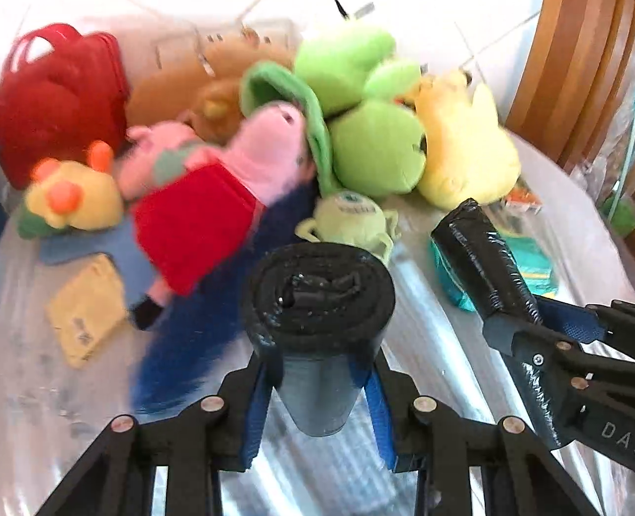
Depth-wise, the spot at pixel column 413, row 194 exceeds the spot at pixel column 395, row 191 by 9.5 cm.
Comparing how far the spot at pixel column 333, row 334 and the spot at pixel column 321, row 72 are from the camera, the nearer is the spot at pixel column 333, row 334.
The estimated depth of the spot at pixel column 331, row 136 from the camera is 28.4 cm.
The distance from the camera to the spot at pixel column 130, row 390 is 21.3 cm.
The spot at pixel column 389, row 124 appears at a camera distance of 25.4 cm.
Measured point to point, the spot at pixel column 333, row 334 and the spot at pixel column 413, row 194 are 34.4 cm apart.
